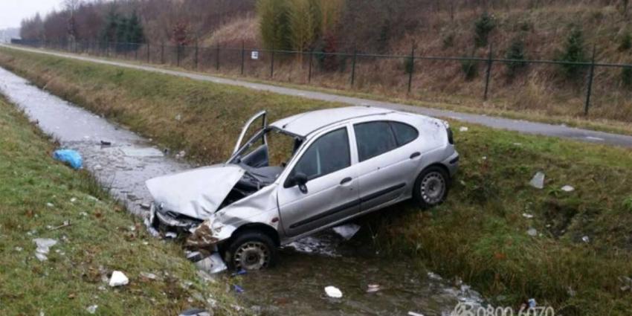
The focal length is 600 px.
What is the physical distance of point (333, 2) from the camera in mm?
39031

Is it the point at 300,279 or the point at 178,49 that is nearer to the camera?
the point at 300,279

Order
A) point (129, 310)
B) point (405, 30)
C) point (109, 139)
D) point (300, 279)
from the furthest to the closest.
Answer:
point (405, 30), point (109, 139), point (300, 279), point (129, 310)

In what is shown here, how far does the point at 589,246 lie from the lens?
7.03 metres

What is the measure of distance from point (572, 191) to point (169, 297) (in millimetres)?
5464

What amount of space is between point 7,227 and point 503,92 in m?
20.1

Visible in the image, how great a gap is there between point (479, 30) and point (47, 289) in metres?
28.6

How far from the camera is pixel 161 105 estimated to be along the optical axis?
69.8 ft

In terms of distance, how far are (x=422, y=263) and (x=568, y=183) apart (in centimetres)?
232

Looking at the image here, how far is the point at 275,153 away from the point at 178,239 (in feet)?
15.2

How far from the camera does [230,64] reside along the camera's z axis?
41.8 meters

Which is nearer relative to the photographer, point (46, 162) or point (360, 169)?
point (360, 169)

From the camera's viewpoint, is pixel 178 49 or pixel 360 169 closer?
pixel 360 169

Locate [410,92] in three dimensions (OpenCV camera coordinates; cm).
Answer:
(372, -258, 2384)

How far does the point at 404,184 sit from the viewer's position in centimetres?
813

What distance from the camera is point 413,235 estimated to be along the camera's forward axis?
8.24 meters

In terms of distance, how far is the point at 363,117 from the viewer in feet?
26.9

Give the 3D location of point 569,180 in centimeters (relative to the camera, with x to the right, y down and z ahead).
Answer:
(346, 31, 826)

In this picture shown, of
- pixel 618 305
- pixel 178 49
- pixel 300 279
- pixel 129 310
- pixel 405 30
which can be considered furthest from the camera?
pixel 178 49

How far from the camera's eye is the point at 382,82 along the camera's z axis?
28453 millimetres

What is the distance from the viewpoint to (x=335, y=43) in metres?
37.3

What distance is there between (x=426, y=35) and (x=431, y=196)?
2792cm

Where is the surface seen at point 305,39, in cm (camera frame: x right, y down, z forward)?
(-67, -741, 3762)
